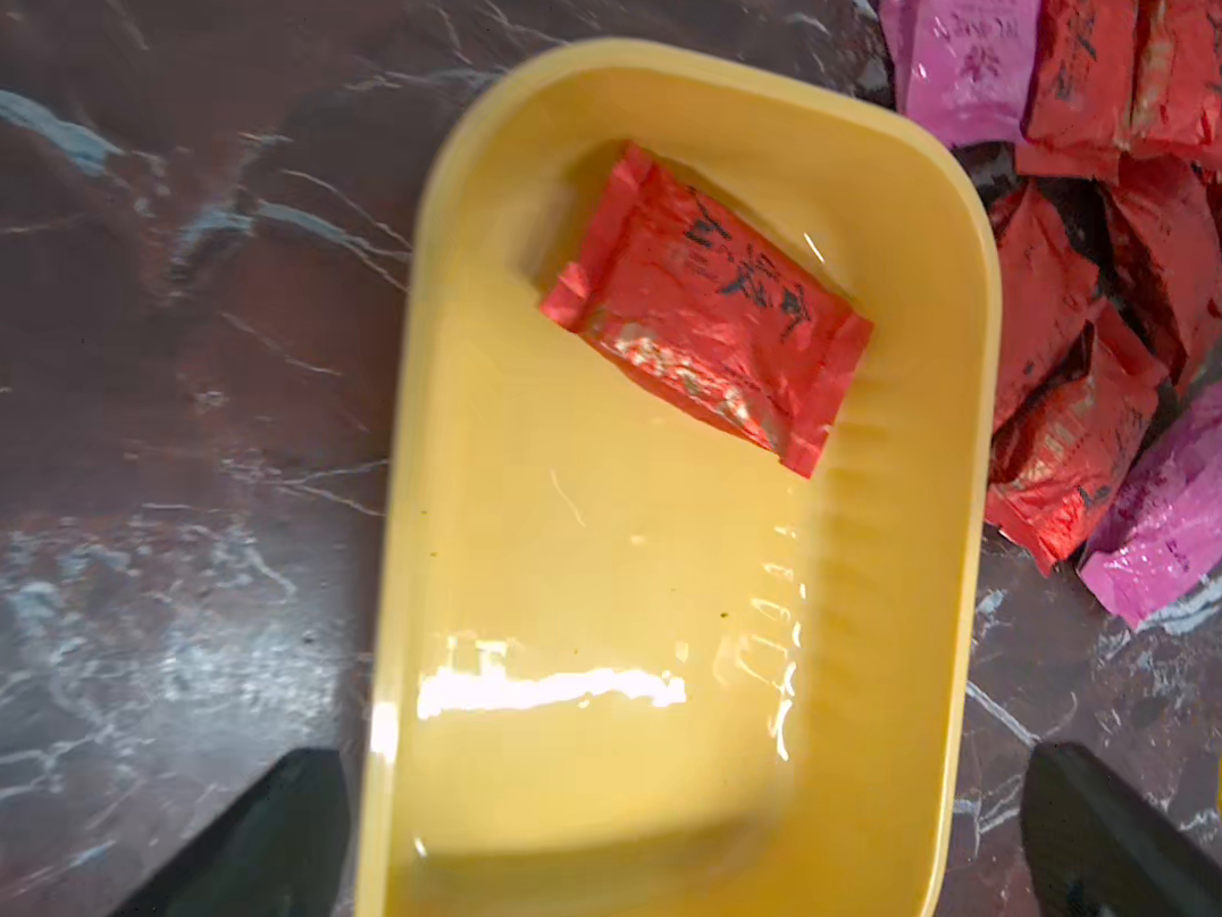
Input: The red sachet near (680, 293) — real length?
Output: 3.8 inches
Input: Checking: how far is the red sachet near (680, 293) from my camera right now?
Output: 8.5 inches
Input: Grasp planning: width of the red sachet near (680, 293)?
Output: 2.1 inches
